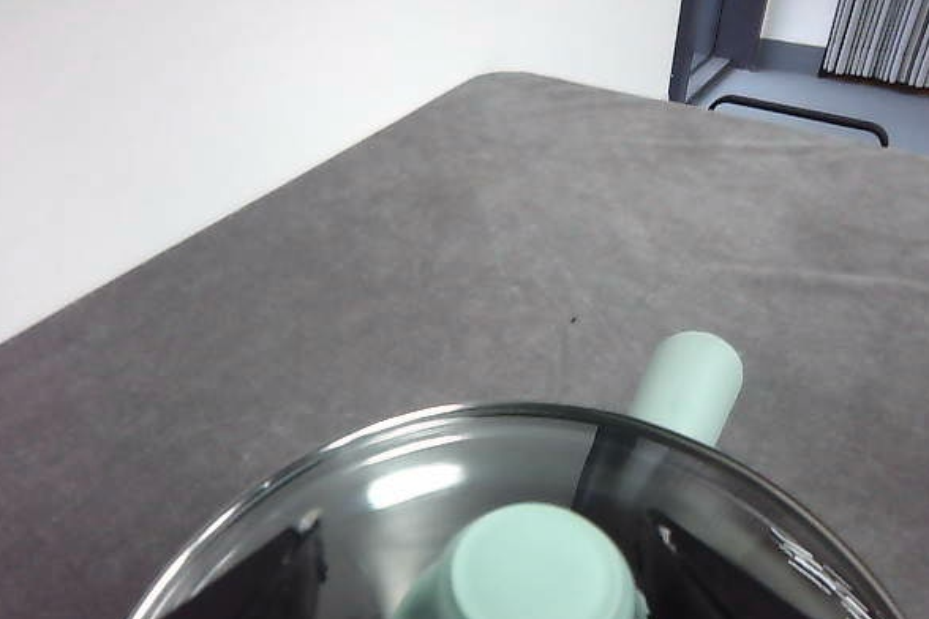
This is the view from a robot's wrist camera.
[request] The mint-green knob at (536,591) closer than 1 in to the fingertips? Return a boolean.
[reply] true
